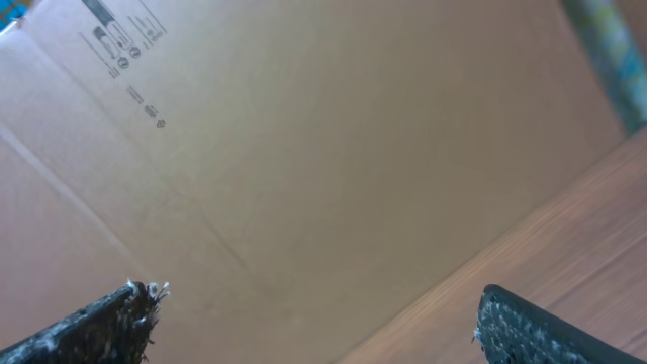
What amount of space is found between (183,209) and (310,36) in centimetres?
34.4

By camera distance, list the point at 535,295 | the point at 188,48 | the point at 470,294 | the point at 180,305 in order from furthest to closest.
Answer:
1. the point at 180,305
2. the point at 470,294
3. the point at 188,48
4. the point at 535,295

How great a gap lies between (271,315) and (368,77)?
1.453ft

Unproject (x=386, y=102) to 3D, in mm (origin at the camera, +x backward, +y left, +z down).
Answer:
(-531, -107, -126)

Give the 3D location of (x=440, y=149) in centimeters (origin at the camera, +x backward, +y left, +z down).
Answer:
(-55.2, -20.2, -5.3)

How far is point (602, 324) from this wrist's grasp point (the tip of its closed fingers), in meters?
0.436

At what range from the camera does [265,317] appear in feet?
1.917

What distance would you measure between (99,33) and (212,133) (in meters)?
0.216

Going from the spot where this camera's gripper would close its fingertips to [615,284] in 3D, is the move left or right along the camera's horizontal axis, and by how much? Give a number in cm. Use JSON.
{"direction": "right", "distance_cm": 35.4}

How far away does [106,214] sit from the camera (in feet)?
1.739

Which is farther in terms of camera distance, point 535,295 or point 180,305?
point 180,305

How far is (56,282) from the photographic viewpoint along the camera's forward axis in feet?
1.782

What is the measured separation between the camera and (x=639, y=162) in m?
0.508

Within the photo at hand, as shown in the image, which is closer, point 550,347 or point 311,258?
point 550,347

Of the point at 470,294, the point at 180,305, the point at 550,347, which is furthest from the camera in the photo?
the point at 180,305

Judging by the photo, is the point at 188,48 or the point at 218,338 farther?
the point at 218,338

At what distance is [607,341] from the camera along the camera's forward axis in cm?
35.0

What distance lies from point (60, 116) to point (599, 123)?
890 mm

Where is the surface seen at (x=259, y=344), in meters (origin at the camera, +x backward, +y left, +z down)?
(-0.592, 0.112, 0.297)

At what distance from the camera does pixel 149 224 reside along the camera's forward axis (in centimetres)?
53.9

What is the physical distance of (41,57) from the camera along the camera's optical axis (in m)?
0.481

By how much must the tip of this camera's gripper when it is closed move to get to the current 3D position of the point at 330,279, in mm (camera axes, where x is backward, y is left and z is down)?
(-486, -17, 140)

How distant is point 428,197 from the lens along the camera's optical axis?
0.566 metres

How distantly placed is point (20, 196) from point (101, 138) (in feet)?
0.531

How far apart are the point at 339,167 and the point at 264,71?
193 millimetres

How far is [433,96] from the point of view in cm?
53.5

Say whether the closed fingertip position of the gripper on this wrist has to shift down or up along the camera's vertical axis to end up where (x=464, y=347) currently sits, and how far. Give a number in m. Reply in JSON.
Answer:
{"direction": "down", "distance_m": 0.200}
